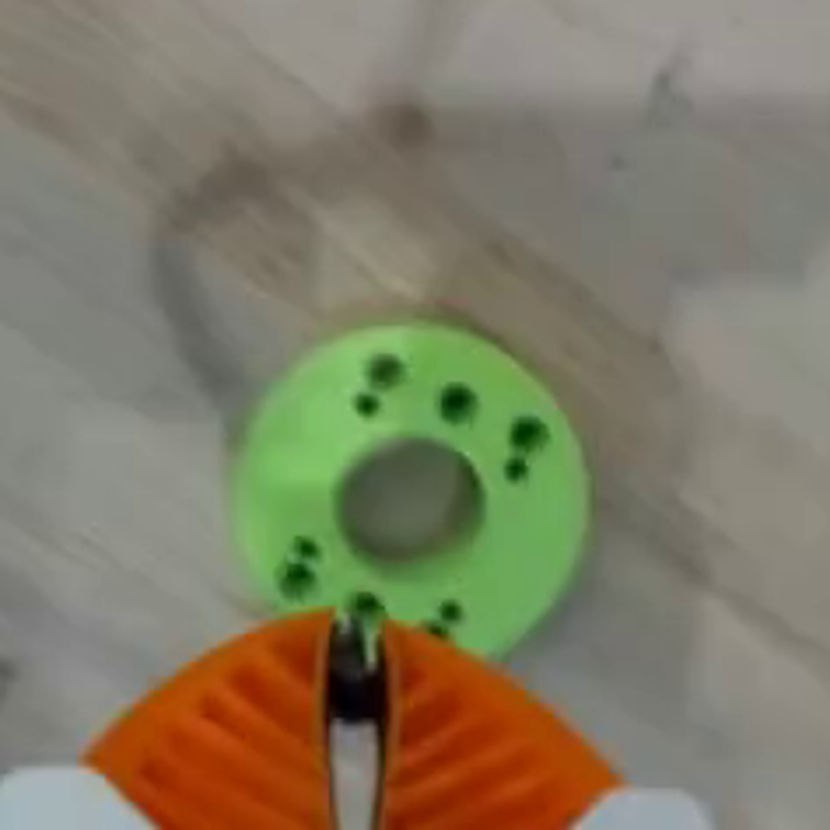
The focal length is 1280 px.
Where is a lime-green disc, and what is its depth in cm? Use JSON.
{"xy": [411, 495], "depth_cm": 33.4}
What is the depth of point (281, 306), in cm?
32.6
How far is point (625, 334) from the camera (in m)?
0.324
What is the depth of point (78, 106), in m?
0.312
